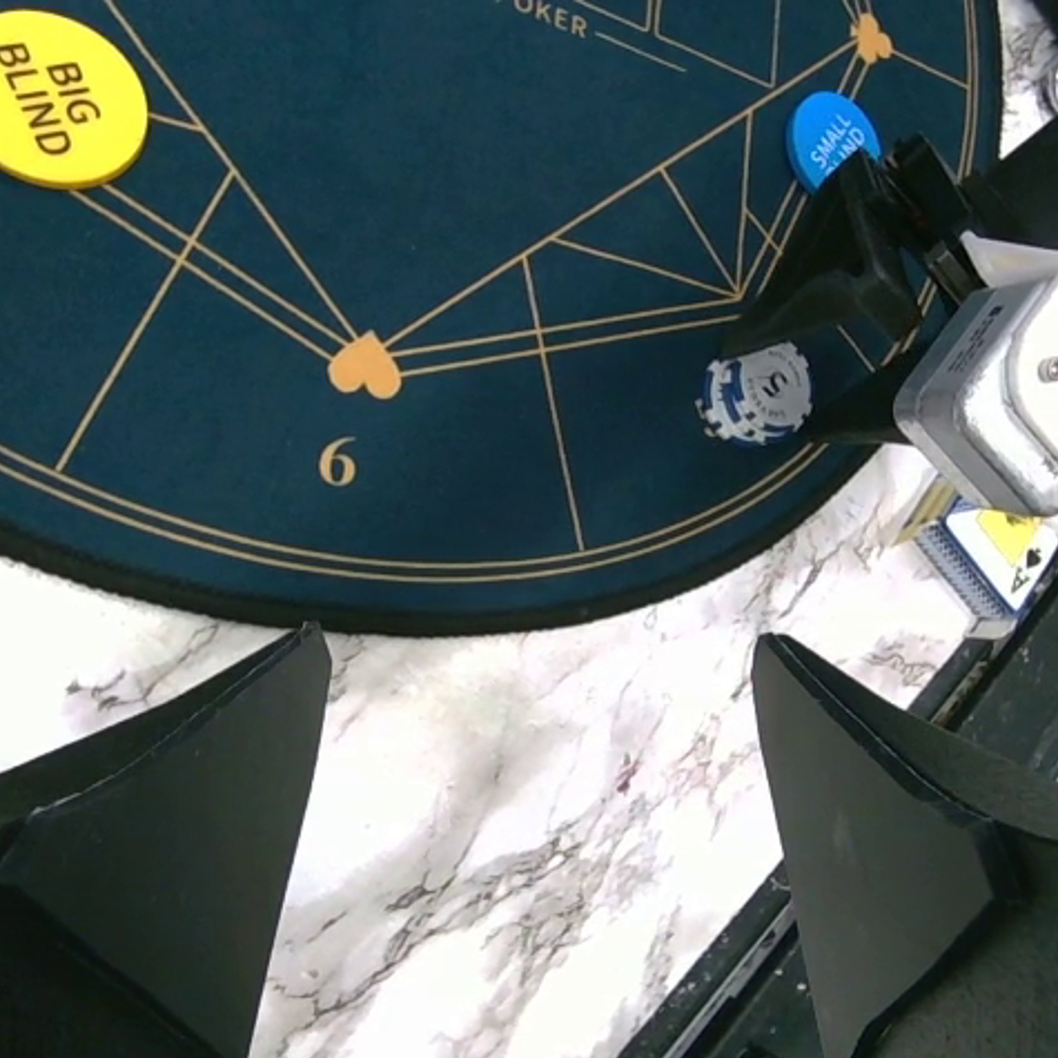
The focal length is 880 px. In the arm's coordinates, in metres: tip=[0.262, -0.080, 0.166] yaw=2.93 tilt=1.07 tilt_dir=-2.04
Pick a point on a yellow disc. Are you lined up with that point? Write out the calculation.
Yellow disc: pixel (47, 99)
Where the gripper would land if it went straight down: (363, 661)
Error right in the picture: about -0.101 m
Error up in the picture: about 0.160 m
Picture right, in the arm's axes = (cos(yaw), sin(yaw)) = (cos(2.93), sin(2.93)) = (-0.978, 0.210)
Picture up, in the arm's axes = (-sin(yaw), cos(yaw)) = (-0.210, -0.978)
Move = error right * picture right + error up * picture up = -0.101 * (-0.978, 0.210) + 0.160 * (-0.210, -0.978) = (0.065, -0.178) m
New position = tip + move = (0.262, -0.080) + (0.065, -0.178) = (0.327, -0.258) m
Length of the move = sqrt(0.065^2 + (-0.178)^2) = 0.189 m
Lined up (within 0.02 m)? 0.189 >= 0.02, so no
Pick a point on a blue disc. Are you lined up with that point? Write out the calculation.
Blue disc: pixel (829, 128)
Where the gripper would land if it went straight down: (363, 661)
Error right in the picture: about 0.191 m
Error up in the picture: about 0.231 m
Picture right, in the arm's axes = (cos(yaw), sin(yaw)) = (cos(2.93), sin(2.93)) = (-0.978, 0.210)
Picture up, in the arm's axes = (-sin(yaw), cos(yaw)) = (-0.210, -0.978)
Move = error right * picture right + error up * picture up = 0.191 * (-0.978, 0.210) + 0.231 * (-0.210, -0.978) = (-0.235, -0.186) m
New position = tip + move = (0.262, -0.080) + (-0.235, -0.186) = (0.027, -0.266) m
Length of the move = sqrt((-0.235)^2 + (-0.186)^2) = 0.300 m
Lined up (within 0.02 m)? 0.300 >= 0.02, so no
